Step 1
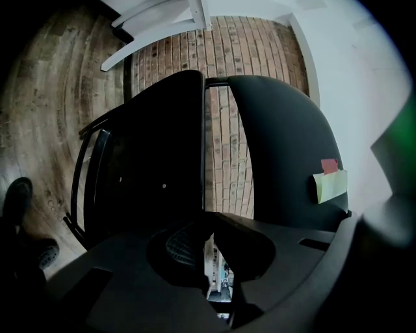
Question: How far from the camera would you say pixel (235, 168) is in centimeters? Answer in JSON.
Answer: {"answer_cm": 68.5}

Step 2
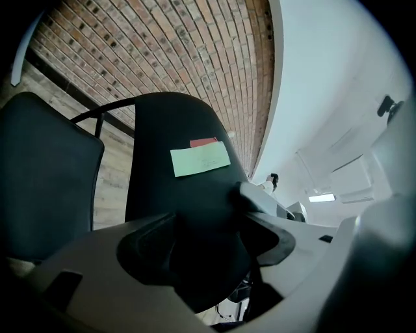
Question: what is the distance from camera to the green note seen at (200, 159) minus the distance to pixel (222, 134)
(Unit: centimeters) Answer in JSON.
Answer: {"answer_cm": -3.7}

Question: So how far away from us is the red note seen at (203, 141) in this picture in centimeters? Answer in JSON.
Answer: {"answer_cm": 13.9}

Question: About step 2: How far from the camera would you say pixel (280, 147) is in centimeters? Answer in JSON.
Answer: {"answer_cm": 160.1}

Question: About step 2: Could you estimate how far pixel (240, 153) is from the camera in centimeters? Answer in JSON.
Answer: {"answer_cm": 170.7}

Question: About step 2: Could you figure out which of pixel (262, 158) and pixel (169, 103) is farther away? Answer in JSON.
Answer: {"answer": "pixel (262, 158)"}

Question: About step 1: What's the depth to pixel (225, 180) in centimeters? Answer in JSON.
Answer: {"answer_cm": 73.1}

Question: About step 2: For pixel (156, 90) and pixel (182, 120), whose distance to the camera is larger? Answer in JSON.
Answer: {"answer": "pixel (156, 90)"}

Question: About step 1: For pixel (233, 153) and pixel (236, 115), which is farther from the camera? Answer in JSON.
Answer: {"answer": "pixel (233, 153)"}

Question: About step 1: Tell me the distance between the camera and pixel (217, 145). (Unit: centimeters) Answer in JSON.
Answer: {"answer_cm": 63.7}

